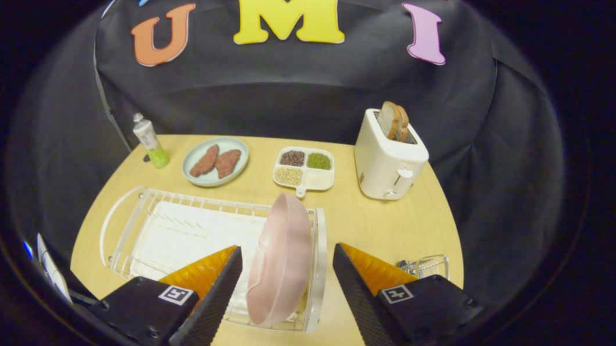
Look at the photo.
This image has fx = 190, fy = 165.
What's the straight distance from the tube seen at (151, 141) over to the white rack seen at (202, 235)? 343 mm
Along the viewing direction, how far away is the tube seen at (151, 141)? 381 mm
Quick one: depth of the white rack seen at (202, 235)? 323 mm
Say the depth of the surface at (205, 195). 424 mm
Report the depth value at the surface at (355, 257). 119 mm
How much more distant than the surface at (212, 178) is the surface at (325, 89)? 96 mm
